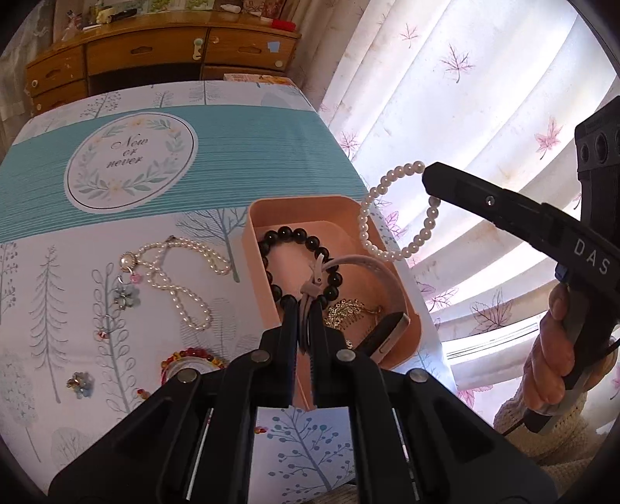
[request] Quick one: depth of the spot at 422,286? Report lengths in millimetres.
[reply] Maybe 359 millimetres.
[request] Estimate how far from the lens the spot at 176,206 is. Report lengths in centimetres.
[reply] Depth: 22.5 centimetres.
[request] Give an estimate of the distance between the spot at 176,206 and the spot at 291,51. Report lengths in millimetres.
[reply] Around 850 millimetres.
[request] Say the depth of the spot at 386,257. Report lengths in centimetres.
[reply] About 15.7 centimetres from the camera.
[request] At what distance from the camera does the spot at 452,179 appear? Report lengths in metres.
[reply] 0.096 metres.
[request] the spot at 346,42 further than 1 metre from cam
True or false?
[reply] False
